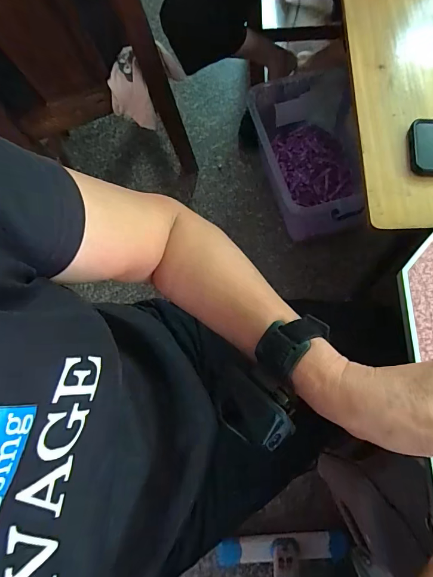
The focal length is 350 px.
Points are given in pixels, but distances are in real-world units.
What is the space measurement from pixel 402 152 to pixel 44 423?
1.447 ft

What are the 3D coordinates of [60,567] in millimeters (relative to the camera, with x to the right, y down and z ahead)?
(-80, 151, 220)

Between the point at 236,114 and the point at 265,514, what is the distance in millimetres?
1287

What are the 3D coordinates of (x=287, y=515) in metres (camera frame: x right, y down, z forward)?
(0.200, 0.583, 0.931)

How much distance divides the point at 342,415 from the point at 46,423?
0.18m

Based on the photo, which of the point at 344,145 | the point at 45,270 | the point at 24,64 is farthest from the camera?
the point at 344,145

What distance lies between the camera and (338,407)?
0.23m

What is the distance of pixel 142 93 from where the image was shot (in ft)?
3.00

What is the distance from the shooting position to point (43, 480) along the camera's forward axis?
0.22m

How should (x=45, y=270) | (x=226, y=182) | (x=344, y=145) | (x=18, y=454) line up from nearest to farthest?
(x=18, y=454)
(x=45, y=270)
(x=344, y=145)
(x=226, y=182)

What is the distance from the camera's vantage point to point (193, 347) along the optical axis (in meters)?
0.51

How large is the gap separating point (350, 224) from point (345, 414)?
0.91 meters

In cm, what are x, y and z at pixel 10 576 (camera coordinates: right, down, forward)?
(-9.6, 13.9, 20.1)

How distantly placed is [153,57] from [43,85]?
26.9 cm

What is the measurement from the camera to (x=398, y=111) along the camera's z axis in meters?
0.41

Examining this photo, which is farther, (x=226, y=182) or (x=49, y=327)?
(x=226, y=182)

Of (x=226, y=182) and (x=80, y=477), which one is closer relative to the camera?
(x=80, y=477)

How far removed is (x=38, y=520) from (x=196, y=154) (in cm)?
125.4

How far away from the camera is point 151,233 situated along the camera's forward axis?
30.2 cm

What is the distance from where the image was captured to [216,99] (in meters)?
1.31

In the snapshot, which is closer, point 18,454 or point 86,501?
point 18,454

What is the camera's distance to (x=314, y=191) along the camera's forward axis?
106.1cm

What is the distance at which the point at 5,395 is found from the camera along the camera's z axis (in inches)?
7.80
